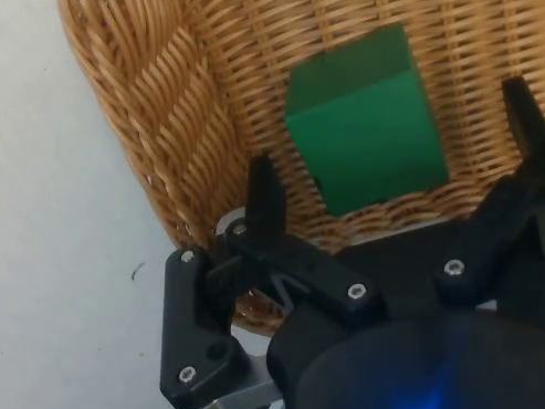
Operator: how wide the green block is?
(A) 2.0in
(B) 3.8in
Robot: (A)
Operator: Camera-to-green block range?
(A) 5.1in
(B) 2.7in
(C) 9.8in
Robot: (C)
